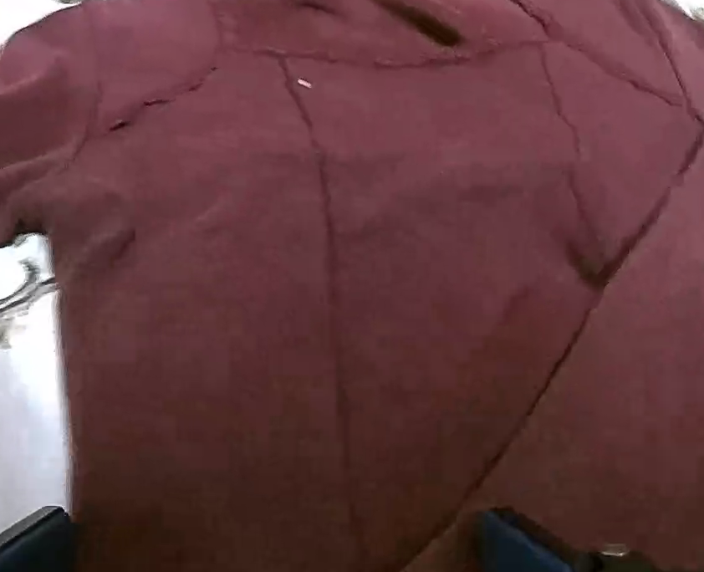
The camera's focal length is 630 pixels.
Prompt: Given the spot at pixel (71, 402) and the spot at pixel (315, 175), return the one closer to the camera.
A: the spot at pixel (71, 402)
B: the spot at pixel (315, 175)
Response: A

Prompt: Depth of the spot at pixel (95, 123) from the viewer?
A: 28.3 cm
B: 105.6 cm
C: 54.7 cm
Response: A

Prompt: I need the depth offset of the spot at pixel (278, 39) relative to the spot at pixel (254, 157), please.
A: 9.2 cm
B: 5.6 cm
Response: B

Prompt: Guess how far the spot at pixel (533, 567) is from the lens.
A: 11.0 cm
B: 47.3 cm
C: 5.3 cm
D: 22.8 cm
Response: A

